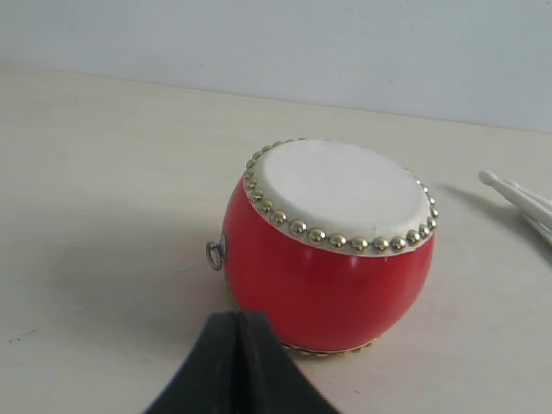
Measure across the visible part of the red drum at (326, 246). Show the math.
Real size ~ 13.1 cm
Edges: (230, 200), (419, 291)
Apparent size = sqrt((419 - 230)**2 + (291 - 200)**2) = 210 px
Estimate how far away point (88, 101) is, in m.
0.588
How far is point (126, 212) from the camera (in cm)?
42.5
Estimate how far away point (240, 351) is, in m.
0.096
